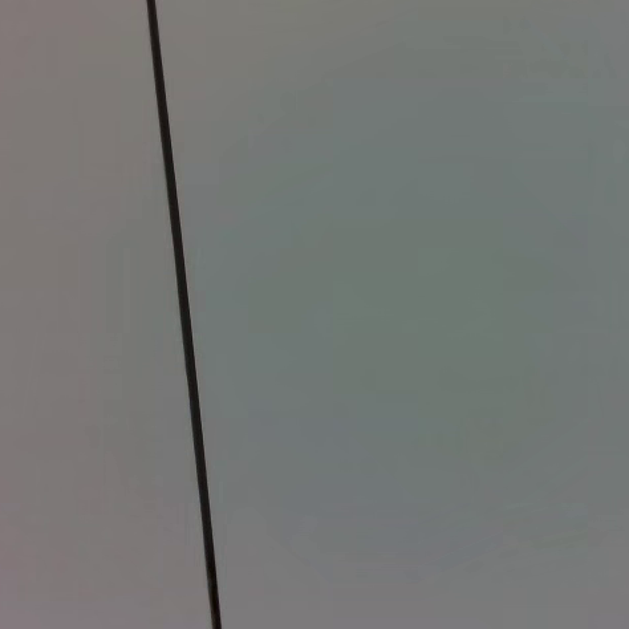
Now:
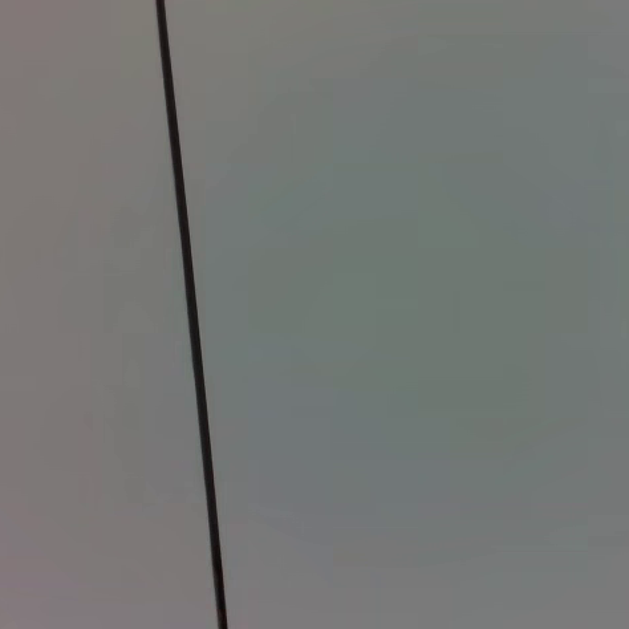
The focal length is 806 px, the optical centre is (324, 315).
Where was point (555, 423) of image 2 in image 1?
[542, 425]
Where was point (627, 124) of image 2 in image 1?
[610, 131]
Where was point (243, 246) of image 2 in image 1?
[235, 252]
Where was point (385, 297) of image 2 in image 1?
[375, 303]
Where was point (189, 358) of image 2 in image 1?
[182, 364]
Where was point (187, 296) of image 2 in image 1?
[180, 302]
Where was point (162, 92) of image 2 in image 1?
[154, 101]
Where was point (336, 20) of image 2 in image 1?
[325, 31]
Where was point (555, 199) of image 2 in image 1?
[540, 205]
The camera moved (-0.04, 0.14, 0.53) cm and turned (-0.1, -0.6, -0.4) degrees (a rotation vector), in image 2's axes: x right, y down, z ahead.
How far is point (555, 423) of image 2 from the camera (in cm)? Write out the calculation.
Same point in image 1: (542, 425)
Lens distortion: small
Without the rotation = (542, 425) rotated by (0.1, 0.6, 0.4) degrees = (550, 425)
Shift in x = 550 - 555 = -5 px, too small to triangulate
Depth by eye ≈ 33.6 cm
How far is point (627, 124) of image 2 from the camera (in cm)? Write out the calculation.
Same point in image 1: (610, 131)
Lens distortion: small
Without the rotation = (610, 131) rotated by (0.1, 0.6, 0.4) degrees = (621, 131)
Shift in y = 131 - 124 = 7 px, too small to triangulate
Depth by eye ≈ 32.8 cm
